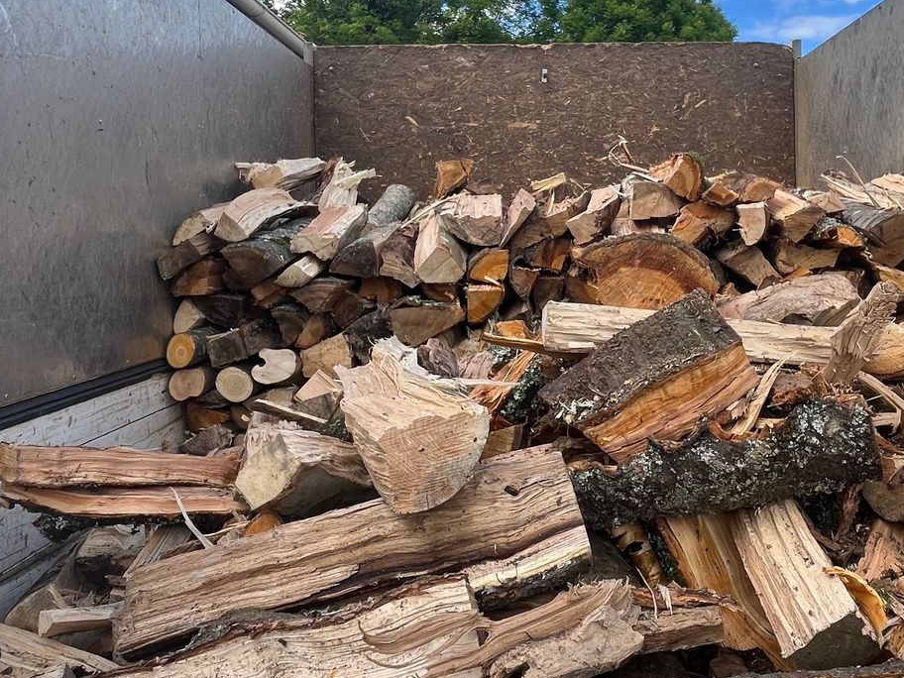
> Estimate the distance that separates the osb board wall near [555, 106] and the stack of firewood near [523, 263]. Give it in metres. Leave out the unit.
1.60
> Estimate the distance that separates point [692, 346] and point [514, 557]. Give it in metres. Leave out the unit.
0.41
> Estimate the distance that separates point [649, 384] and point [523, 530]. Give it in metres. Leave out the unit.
0.29
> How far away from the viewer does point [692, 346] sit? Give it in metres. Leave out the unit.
1.44
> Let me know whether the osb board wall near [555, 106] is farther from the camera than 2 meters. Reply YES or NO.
YES
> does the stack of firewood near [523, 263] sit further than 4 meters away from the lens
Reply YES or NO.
NO
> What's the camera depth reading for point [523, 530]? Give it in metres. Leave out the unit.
1.28
